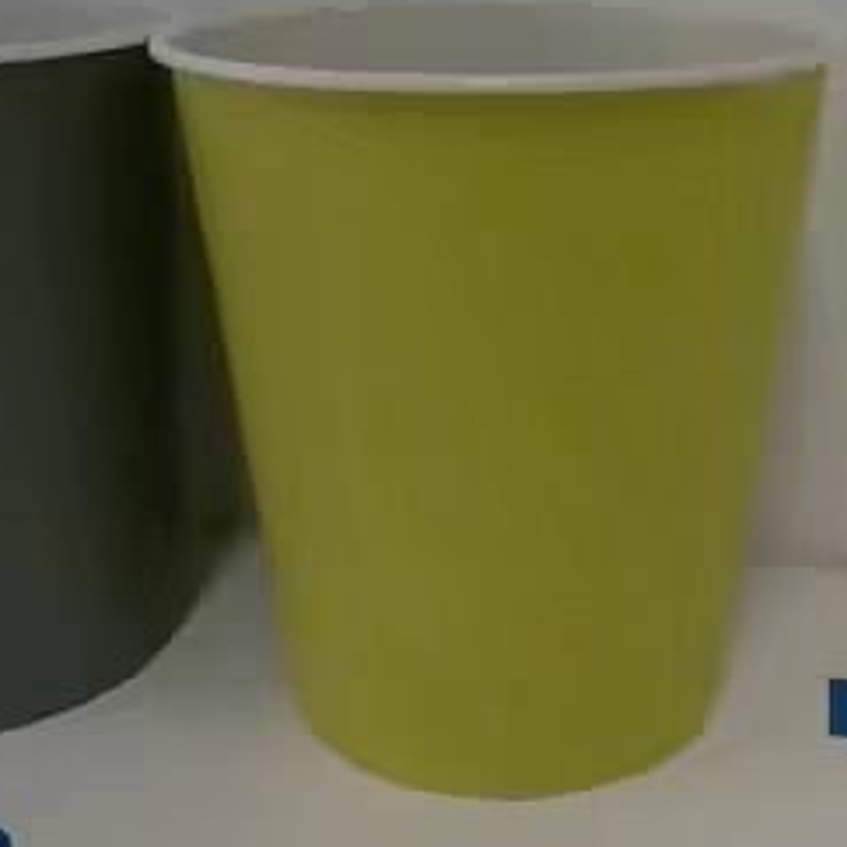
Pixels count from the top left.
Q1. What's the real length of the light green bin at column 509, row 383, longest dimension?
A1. 11.2 inches

